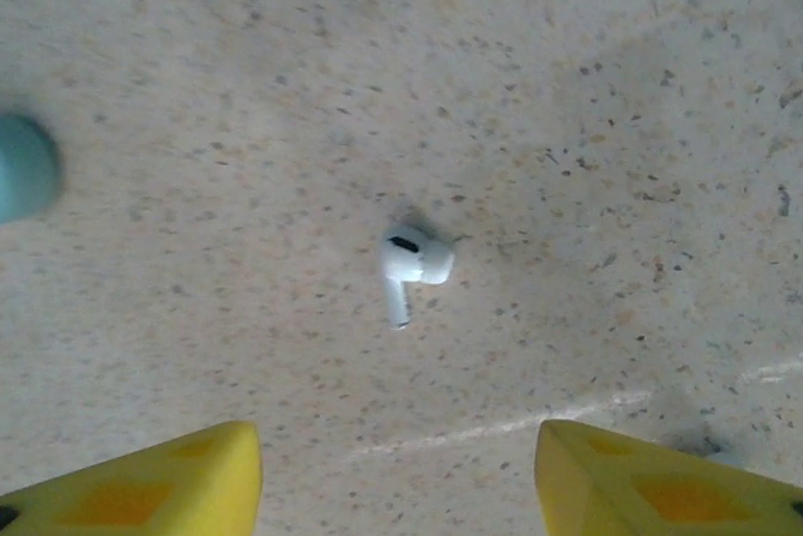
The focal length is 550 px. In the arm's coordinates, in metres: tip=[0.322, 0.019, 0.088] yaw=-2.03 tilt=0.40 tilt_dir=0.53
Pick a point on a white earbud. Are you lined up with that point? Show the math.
White earbud: at (413, 258)
Where the gripper would land: (483, 299)
Offset right in the image ≈ -0.017 m
Offset up in the image ≈ 0.015 m
Image right, in the arm's axes = (cos(yaw), sin(yaw)) = (cos(-2.03), sin(-2.03)) = (-0.443, -0.896)
Image up, in the arm's axes = (-sin(yaw), cos(yaw)) = (0.896, -0.443)
Move = offset right * image right + offset up * image up = -0.017 * (-0.443, -0.896) + 0.015 * (0.896, -0.443) = (0.021, 0.009) m
Target = tip + move = (0.322, 0.019) + (0.021, 0.009) = (0.343, 0.028) m
Length of the move = sqrt(0.021^2 + 0.009^2) = 0.023 m
Lined up (within 0.02 m)? 0.023 >= 0.02, so no
